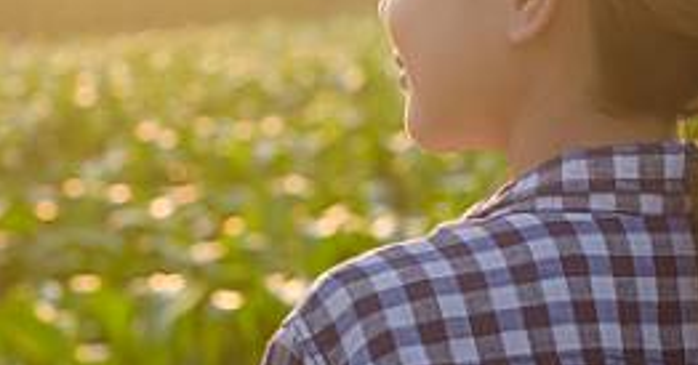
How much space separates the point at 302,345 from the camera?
1370 millimetres

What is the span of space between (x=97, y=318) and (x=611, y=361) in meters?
2.67

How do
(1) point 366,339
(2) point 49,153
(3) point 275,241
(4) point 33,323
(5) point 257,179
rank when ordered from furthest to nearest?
(2) point 49,153 → (5) point 257,179 → (3) point 275,241 → (4) point 33,323 → (1) point 366,339

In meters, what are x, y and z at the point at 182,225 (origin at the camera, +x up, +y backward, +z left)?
(-0.11, -5.11, 0.42)

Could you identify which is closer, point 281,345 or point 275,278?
point 281,345

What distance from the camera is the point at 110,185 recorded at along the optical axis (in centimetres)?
658

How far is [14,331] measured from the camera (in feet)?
12.5

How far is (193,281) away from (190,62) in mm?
6032

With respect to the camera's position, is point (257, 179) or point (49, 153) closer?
point (257, 179)

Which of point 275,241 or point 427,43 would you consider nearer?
point 427,43

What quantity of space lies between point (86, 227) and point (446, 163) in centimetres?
126

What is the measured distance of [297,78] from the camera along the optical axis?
29.6 ft

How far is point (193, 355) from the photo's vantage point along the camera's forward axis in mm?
3901

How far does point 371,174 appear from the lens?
21.2 ft

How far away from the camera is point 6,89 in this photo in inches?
357

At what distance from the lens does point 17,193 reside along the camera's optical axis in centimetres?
677

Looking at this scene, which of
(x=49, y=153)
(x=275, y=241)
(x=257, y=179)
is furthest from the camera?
(x=49, y=153)

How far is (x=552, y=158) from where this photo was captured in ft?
4.95

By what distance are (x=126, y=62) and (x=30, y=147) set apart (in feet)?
9.75

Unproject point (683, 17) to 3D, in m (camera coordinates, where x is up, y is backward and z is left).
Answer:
(0.12, -1.45, -0.23)

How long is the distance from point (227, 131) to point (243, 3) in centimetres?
1874

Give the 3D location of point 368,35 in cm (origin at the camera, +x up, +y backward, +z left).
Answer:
(94, -1309, -13)

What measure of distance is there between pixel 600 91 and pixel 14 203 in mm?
4402
